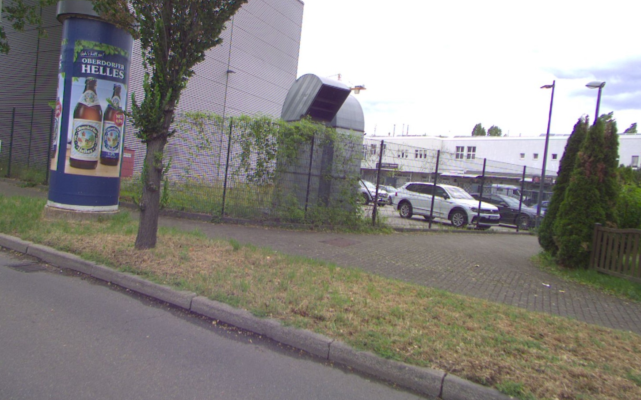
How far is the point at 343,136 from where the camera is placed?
41.1 feet

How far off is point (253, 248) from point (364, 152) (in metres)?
6.28

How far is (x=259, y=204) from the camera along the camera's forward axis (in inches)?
490

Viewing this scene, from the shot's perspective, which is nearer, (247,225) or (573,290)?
(573,290)

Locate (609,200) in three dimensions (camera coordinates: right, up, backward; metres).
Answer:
(6.25, 0.00, -10.07)

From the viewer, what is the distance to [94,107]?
8153 millimetres

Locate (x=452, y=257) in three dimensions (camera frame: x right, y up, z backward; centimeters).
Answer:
(306, -128, -1056)

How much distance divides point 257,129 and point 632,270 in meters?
9.22

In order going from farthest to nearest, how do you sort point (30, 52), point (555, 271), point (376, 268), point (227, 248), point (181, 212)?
point (30, 52), point (181, 212), point (555, 271), point (376, 268), point (227, 248)

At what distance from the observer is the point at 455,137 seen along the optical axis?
7792cm

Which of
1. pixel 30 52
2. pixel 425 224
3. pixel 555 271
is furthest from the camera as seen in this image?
pixel 30 52

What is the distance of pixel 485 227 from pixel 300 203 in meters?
9.12

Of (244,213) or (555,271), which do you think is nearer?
(555,271)

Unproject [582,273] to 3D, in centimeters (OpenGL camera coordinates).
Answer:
(545, -147, -967)

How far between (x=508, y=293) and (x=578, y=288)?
2.18m

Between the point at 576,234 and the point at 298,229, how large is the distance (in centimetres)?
635

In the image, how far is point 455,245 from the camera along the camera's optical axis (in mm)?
12559

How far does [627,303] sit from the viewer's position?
7702mm

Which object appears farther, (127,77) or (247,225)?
(247,225)

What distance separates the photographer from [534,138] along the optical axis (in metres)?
67.0

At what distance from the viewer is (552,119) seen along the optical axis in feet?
60.8

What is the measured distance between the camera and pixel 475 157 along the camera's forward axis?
2940 inches

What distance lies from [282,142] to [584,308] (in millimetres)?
7326
